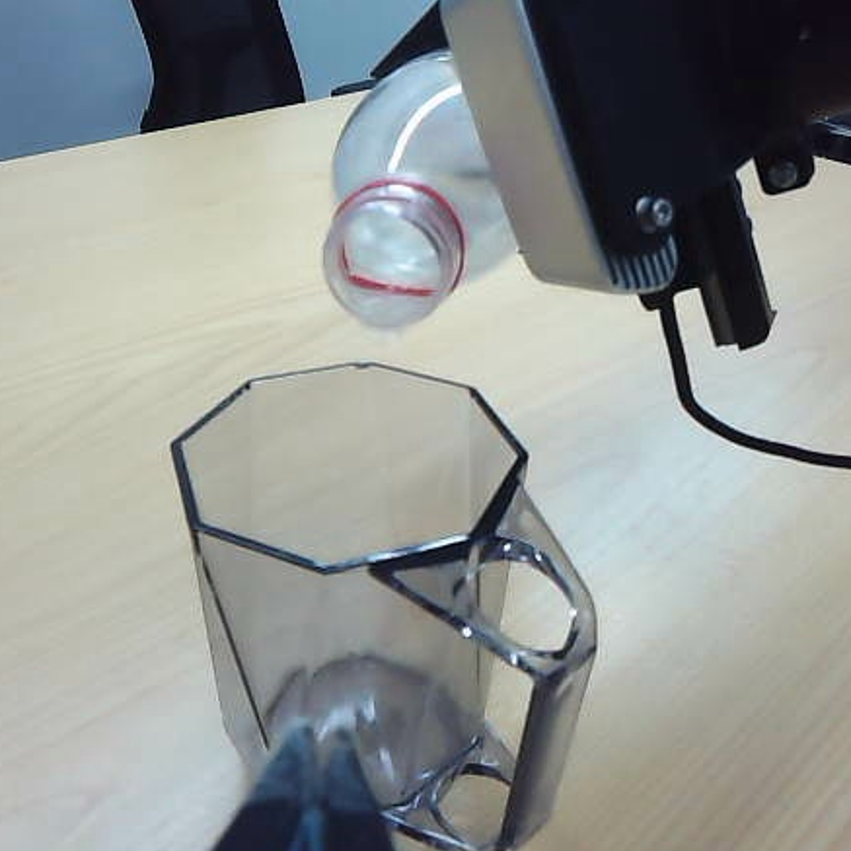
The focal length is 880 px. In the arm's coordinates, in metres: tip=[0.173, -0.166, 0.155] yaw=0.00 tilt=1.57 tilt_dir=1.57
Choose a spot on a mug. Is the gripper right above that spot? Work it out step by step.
Mug: pixel (353, 581)
Where the gripper would land: below the image
Error right in the image ~ -0.003 m
Error up in the image ~ 0.070 m
Image right, in the arm's axes = (cos(yaw), sin(yaw)) = (cos(0.00), sin(0.00)) = (1.000, 0.000)
Image up, in the arm's axes = (-sin(yaw), cos(yaw)) = (0.000, 1.000)
Move = error right * image right + error up * image up = -0.003 * (1.000, 0.000) + 0.070 * (0.000, 1.000) = (-0.003, 0.070) m
New position = tip + move = (0.173, -0.166) + (-0.003, 0.070) = (0.170, -0.096) m
Distance to move = sqrt((-0.003)**2 + 0.070**2) = 0.070 m
Lined up (within 0.02 m)? 0.070 >= 0.02, so no
